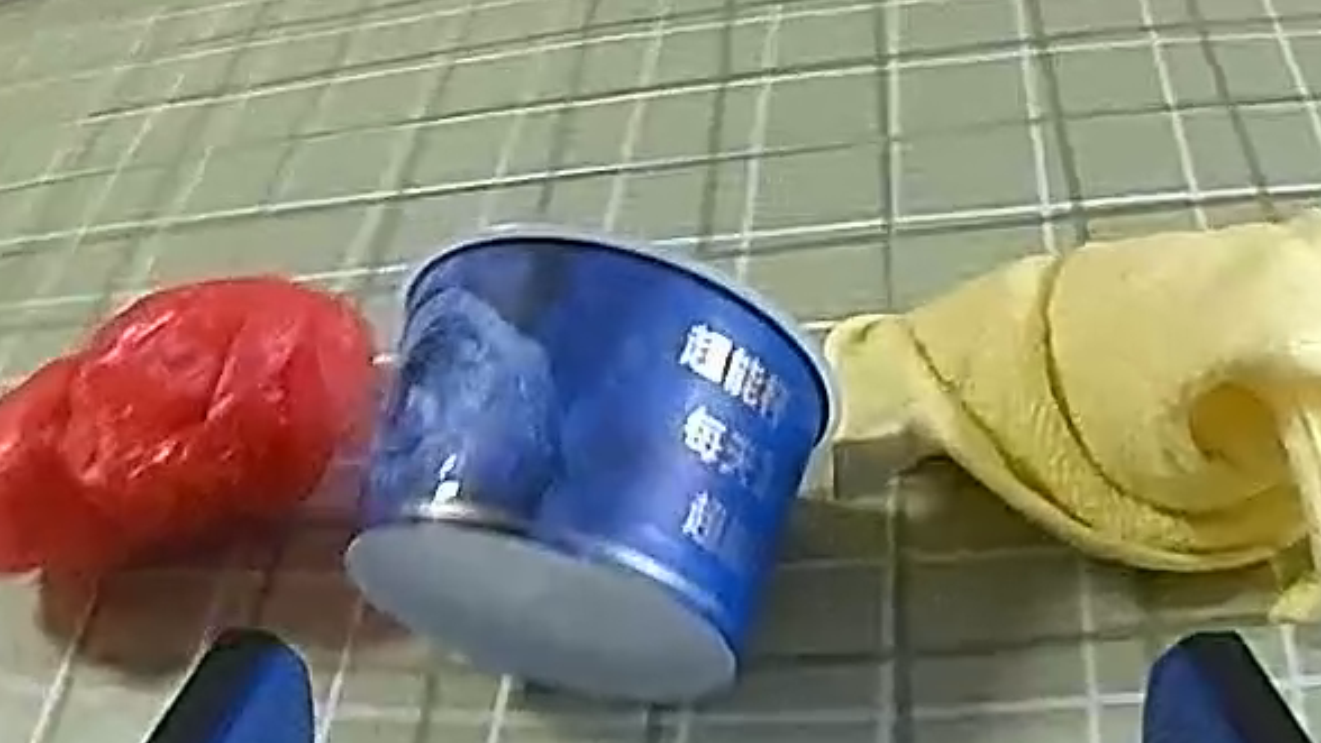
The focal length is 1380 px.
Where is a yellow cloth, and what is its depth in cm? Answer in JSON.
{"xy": [1176, 398], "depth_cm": 20.4}
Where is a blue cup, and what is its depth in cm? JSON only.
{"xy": [600, 427], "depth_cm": 19.8}
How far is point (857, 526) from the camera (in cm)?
25.7
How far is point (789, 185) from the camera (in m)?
0.34
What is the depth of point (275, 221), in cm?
37.4
